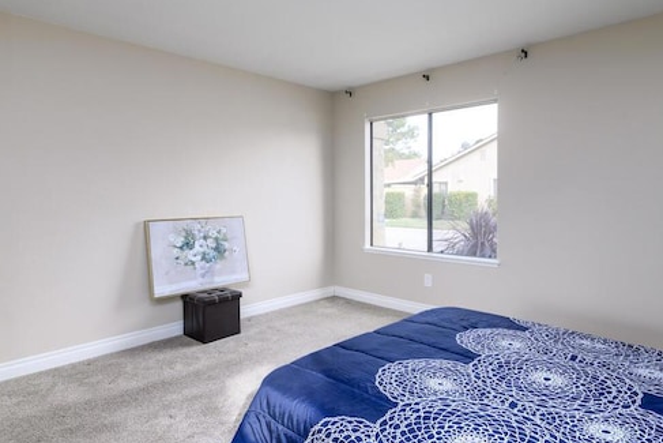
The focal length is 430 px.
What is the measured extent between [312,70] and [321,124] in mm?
935

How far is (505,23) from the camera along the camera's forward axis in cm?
312

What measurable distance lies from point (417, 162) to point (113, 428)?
3.54m

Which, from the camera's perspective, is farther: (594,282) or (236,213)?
(236,213)

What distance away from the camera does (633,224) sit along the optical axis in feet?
10.5

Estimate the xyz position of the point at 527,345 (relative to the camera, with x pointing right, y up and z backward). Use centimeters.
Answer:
(101, -63, -229)

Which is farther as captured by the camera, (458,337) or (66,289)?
(66,289)

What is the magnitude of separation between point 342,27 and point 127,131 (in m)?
1.93

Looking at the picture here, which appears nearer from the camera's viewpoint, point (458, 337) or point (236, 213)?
point (458, 337)

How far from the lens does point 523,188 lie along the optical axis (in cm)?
372

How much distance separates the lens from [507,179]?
150 inches

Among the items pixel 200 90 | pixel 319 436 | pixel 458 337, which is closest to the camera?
pixel 319 436

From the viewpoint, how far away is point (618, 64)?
125 inches

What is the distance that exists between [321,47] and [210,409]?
112 inches

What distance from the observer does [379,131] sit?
16.2ft

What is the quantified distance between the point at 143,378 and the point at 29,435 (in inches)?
30.3

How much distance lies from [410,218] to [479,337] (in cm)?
241

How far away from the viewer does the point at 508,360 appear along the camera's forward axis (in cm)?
208

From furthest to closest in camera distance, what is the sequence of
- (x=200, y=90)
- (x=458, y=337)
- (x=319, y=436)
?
(x=200, y=90)
(x=458, y=337)
(x=319, y=436)

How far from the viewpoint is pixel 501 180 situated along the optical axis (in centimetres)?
385

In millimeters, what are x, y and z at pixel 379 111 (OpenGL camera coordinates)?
(530, 1240, -4756)

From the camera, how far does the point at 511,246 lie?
384 cm

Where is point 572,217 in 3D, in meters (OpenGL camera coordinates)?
(1.90, 0.04, -3.48)
